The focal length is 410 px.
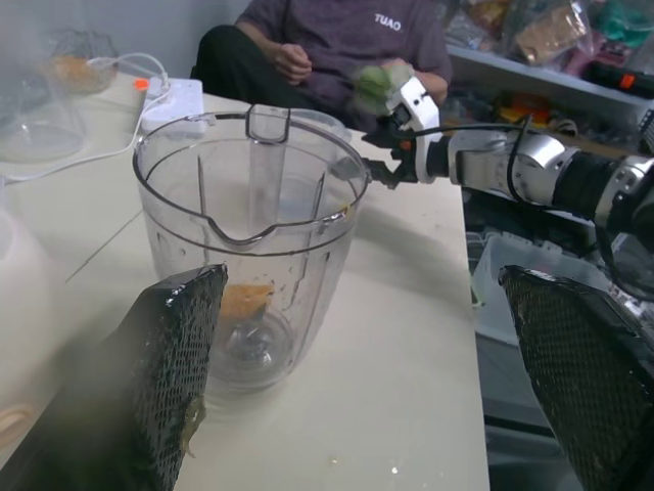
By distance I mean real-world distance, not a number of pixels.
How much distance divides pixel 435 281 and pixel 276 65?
0.715 meters

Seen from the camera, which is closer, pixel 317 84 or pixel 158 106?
pixel 158 106

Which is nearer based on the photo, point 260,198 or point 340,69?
point 260,198

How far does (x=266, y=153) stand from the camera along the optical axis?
277 mm

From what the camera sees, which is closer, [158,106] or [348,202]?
[348,202]

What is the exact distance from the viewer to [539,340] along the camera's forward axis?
0.083 meters

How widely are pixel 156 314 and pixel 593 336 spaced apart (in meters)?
0.073

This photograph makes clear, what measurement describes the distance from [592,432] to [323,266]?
0.516 ft

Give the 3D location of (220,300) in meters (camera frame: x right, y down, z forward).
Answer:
(-0.026, 0.014, 0.100)

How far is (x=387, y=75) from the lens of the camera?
1.424 feet

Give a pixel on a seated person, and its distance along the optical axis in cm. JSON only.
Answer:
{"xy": [338, 47], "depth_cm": 105.0}

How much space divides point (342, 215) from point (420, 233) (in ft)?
1.100

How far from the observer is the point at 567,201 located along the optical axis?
36.4 centimetres

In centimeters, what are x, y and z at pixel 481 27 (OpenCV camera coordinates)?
(55.9, -78.8, 143.6)

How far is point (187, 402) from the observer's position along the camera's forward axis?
74 millimetres

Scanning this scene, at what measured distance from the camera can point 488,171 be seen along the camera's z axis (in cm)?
41.0

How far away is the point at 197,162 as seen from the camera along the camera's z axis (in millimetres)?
259

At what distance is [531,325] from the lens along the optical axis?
86 millimetres
